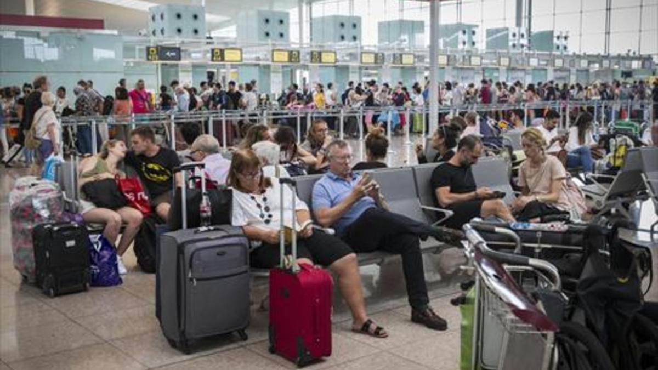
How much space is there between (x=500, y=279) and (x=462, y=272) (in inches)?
143

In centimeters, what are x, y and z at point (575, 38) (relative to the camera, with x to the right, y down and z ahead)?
(1219, -727, 3616)

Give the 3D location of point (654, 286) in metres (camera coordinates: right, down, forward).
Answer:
(2.58, 0.80, 5.78)

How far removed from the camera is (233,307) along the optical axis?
14.8 feet

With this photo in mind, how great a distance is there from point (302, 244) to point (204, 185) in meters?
0.76

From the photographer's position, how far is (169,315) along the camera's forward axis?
14.7 feet

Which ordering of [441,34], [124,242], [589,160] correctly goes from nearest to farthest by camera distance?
[124,242] → [589,160] → [441,34]

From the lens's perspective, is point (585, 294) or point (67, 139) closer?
point (585, 294)

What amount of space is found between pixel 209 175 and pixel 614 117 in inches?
694

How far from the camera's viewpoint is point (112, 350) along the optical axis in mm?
4523

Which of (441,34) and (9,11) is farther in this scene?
(441,34)

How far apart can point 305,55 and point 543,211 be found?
17261 millimetres

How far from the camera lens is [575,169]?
9062mm

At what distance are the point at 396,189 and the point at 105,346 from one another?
105 inches

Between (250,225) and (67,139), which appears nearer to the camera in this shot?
(250,225)

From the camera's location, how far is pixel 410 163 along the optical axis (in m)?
14.6

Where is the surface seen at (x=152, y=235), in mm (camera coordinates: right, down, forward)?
(-1550, 449, 6430)

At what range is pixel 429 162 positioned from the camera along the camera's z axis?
8.12 m

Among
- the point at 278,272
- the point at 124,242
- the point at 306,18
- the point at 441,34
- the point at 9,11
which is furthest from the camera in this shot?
the point at 306,18

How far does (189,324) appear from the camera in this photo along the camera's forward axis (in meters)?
4.37

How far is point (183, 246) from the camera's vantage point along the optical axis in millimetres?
4316

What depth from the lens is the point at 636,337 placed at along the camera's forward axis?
129 inches

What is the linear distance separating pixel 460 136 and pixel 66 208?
15.4ft
